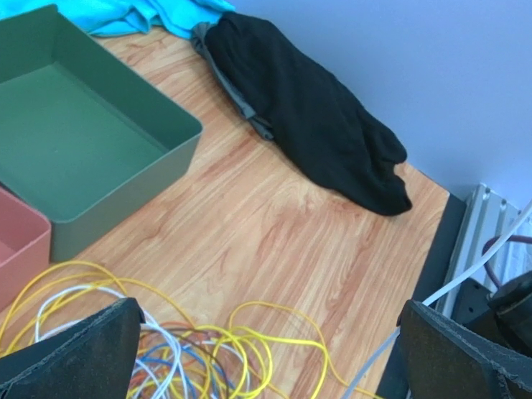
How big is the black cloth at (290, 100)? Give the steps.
Actual size ≈ 33.3 cm
Edges: (205, 23), (410, 207)
Size in the image = sqrt((410 - 205)^2 + (207 - 23)^2) = 275 px
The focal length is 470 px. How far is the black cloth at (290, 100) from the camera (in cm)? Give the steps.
Depth = focal length * actual size / size in the image = 470 * 33.3 / 275 = 56.9 cm
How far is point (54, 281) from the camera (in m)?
0.365
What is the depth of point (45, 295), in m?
0.357
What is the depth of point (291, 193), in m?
0.528
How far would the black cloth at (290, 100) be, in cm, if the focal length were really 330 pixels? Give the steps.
Depth = focal length * actual size / size in the image = 330 * 33.3 / 275 = 40.0 cm
